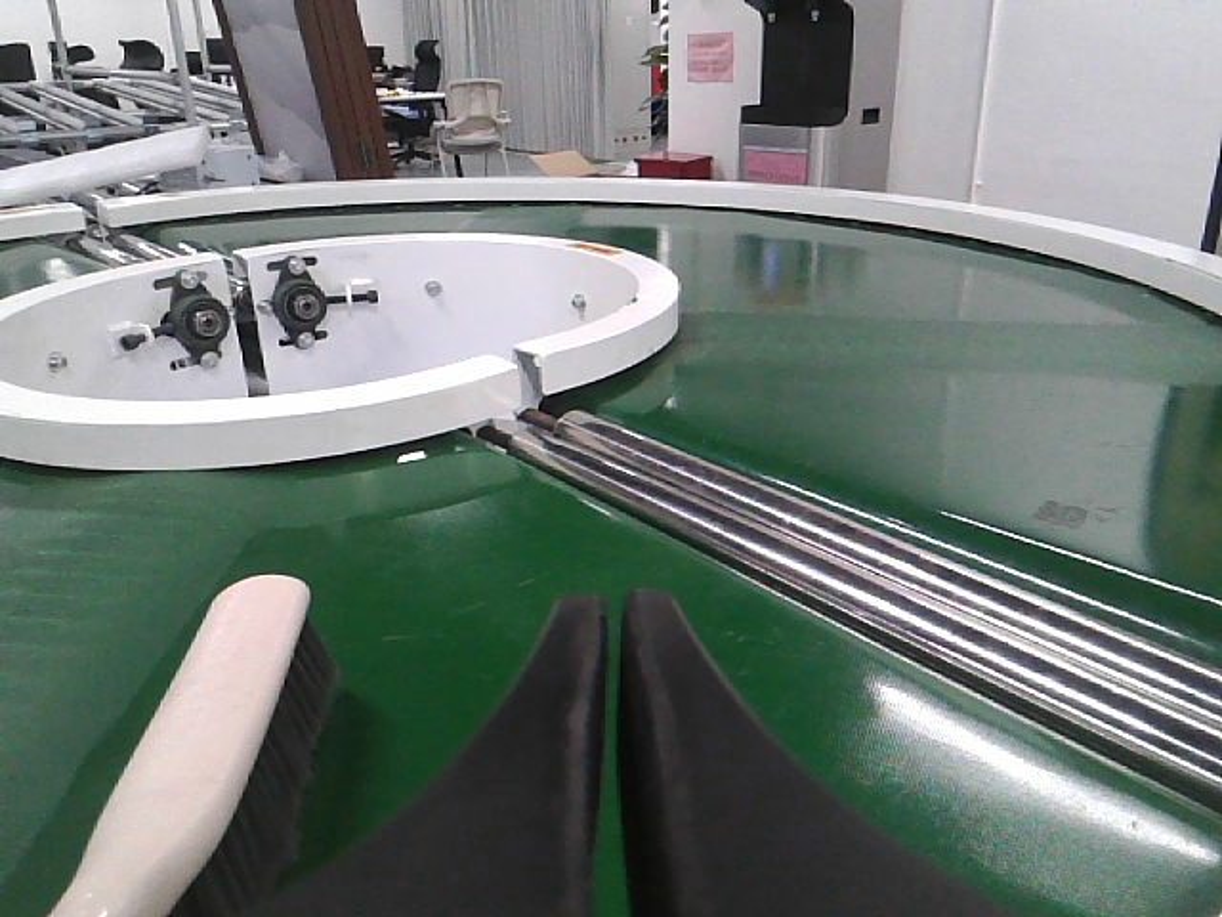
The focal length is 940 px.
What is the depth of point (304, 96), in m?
2.058
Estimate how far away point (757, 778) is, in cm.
8.0
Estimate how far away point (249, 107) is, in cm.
234.4
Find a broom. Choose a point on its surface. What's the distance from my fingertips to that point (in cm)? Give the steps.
Where the fingertips would meet: at (612, 661), depth: about 12.0 cm
Broom: at (193, 747), depth: about 27.8 cm
Forward = object depth - fingertip depth = 27.8 - 12.0 = 15.8 cm
Right of the fingertips: about -12.2 cm
Down from the fingertips: about 6.4 cm
Total distance = sqrt(forward^2 + right^2 + down^2) = sqrt(15.8^2 + (-12.2)^2 + 6.4^2) = 21.0 cm
